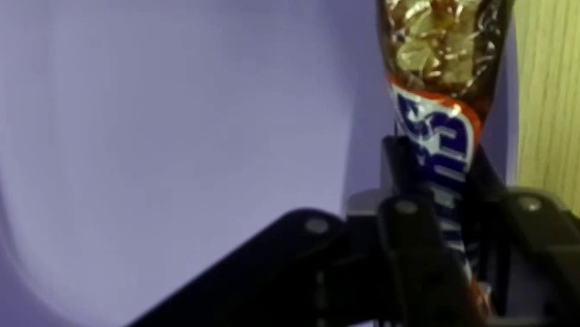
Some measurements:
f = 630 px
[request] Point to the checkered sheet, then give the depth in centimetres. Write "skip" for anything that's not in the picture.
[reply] skip
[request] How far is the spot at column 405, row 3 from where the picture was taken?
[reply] Around 14.0 cm.
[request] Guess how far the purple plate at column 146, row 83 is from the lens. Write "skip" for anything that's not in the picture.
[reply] Around 20.9 cm.
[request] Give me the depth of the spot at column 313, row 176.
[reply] Around 22.0 cm.
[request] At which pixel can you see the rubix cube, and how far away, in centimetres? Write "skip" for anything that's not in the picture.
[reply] skip
